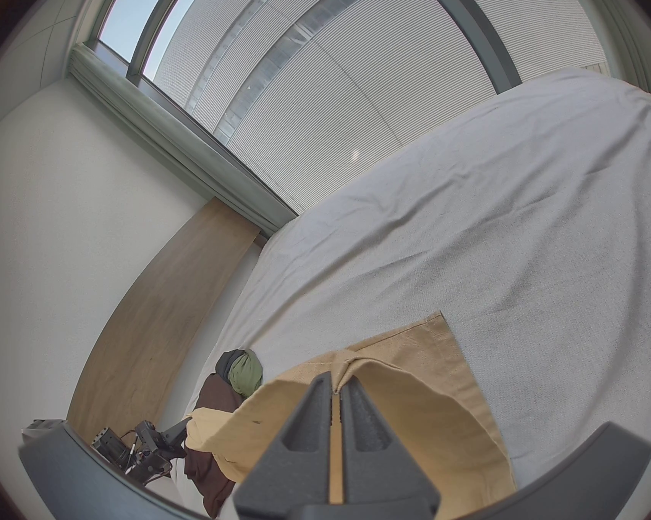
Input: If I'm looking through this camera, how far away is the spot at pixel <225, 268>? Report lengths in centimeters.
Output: 108.2
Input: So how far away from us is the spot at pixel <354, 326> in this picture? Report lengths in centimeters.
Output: 33.1
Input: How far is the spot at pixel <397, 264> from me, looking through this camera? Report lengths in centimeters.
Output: 35.0
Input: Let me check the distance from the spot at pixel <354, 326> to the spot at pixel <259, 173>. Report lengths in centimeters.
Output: 112.4
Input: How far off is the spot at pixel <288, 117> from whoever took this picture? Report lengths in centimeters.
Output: 89.5
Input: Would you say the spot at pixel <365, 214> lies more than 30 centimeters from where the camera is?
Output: yes
